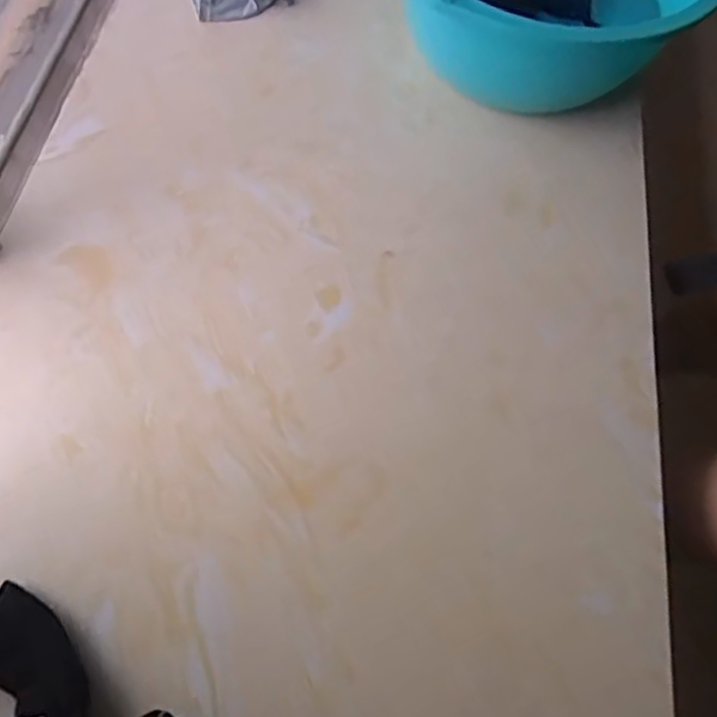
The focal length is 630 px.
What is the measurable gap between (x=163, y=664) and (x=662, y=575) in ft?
1.301

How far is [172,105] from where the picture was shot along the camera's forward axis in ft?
2.285

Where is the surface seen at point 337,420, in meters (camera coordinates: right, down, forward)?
(-0.020, 0.054, 0.575)

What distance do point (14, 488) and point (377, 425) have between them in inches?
12.38

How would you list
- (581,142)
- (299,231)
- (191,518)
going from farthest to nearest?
(581,142), (299,231), (191,518)

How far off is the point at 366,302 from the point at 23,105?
1.521 feet

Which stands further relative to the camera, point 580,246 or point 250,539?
point 580,246

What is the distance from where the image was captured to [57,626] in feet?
1.590

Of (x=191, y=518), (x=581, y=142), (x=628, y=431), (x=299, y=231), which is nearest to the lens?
(x=191, y=518)

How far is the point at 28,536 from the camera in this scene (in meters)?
0.505

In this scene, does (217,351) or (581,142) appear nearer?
(217,351)

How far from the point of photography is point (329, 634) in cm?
51.8

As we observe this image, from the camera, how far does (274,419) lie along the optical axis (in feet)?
1.869

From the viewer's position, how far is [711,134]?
212.8cm

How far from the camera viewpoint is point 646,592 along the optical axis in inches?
21.52

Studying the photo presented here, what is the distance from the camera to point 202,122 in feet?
2.263

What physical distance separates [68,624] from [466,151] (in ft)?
1.972

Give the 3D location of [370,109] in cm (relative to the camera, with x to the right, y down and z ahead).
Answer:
(1.4, -29.5, 73.0)

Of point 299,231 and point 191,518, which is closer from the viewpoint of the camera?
point 191,518

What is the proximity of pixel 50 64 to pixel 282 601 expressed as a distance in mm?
655

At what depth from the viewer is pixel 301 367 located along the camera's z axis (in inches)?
23.38

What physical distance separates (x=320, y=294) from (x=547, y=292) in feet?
0.766

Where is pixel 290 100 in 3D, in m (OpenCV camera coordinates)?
(-0.079, -0.303, 0.717)
